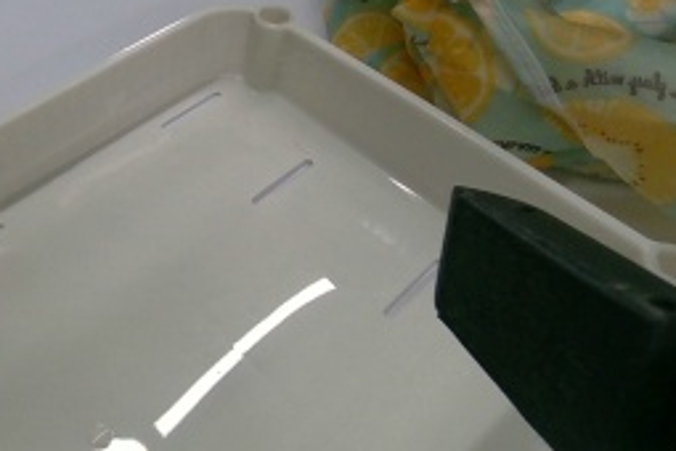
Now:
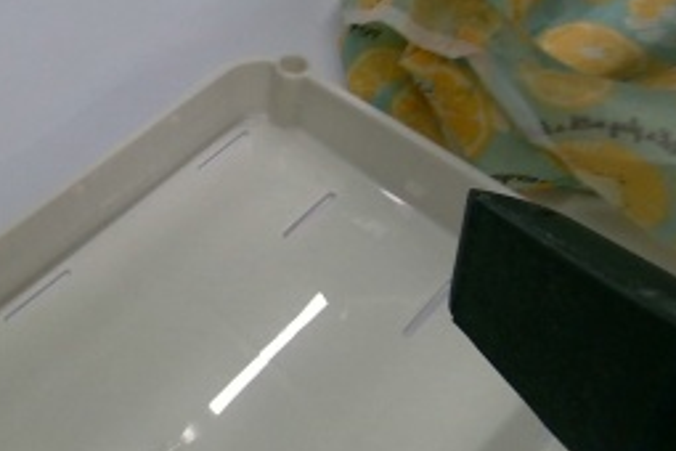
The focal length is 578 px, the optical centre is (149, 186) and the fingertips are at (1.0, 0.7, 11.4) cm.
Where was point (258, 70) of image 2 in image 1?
[235, 21]
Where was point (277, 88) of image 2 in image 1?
[255, 44]
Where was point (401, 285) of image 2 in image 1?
[382, 263]
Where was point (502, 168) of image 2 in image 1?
[503, 134]
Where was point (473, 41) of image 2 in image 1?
out of view
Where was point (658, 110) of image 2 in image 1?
out of view
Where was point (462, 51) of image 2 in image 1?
out of view
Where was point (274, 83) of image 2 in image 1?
[252, 37]
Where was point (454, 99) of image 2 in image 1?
[453, 52]
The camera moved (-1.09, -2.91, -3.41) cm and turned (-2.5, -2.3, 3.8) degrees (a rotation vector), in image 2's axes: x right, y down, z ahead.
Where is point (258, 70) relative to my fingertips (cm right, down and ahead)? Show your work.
Match in image 1: (235, 21)
Lens distortion: small
Without the rotation = (235, 21) rotated by (2.5, 2.3, -3.8) degrees = (248, -14)
Shift in y = -14 - 70 = -84 px
Pixels from centre = -14 - 186 = -200 px
Depth = (focal length * move down - pixels from centre * move ahead) / shift = (578 * (-2.91) - (-200) * (-3.41)) / (-84) = (-1681.98 - 682) / (-84) = -2363.98 / (-84) = 28.1 cm
Right of the camera = (x - centre x) * depth / focal length = (258 - 149) * 28.1 / 578 = 5.3 cm
Down from the camera = (y - centre y) * depth / focal length = (70 - 186) * 28.1 / 578 = -5.6 cm
Offset = (right, down, depth) - fingertips = (5.3, -5.6, 28.1) - (1.0, 0.7, 11.4) = (4.3, -6.3, 16.7) cm
Is that point where the fingertips would close? no
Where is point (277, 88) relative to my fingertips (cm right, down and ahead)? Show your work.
Match in image 1: (255, 44)
Lens distortion: small
Without the rotation = (255, 44) rotated by (2.5, 2.3, -3.8) degrees = (270, 8)
Shift in y = 8 - 88 = -80 px
Pixels from centre = 8 - 186 = -178 px
Depth = (focal length * move down - pixels from centre * move ahead) / shift = (578 * (-2.91) - (-178) * (-3.41)) / (-80) = (-1681.98 - 606.98) / (-80) = -2288.96 / (-80) = 28.6 cm
Right of the camera = (x - centre x) * depth / focal length = (277 - 149) * 28.6 / 578 = 6.3 cm
Down from the camera = (y - centre y) * depth / focal length = (88 - 186) * 28.6 / 578 = -4.8 cm
Offset = (right, down, depth) - fingertips = (6.3, -4.8, 28.6) - (1.0, 0.7, 11.4) = (5.3, -5.5, 17.2) cm
Is that point where the fingertips would close? no
